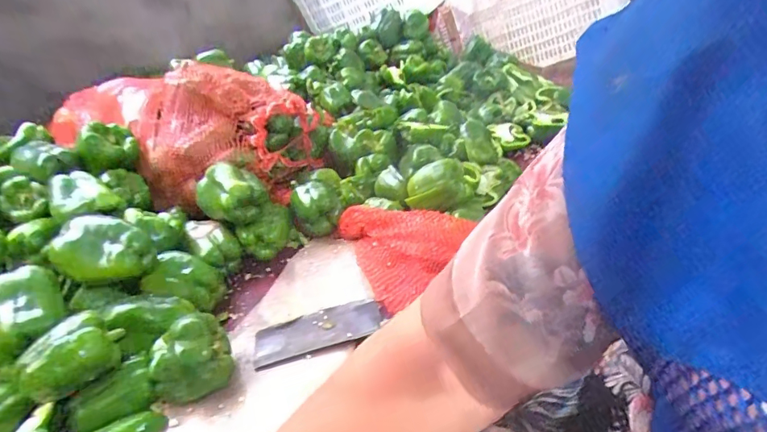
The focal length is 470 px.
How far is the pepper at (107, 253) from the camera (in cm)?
62.9
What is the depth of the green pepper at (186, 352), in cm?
54.3
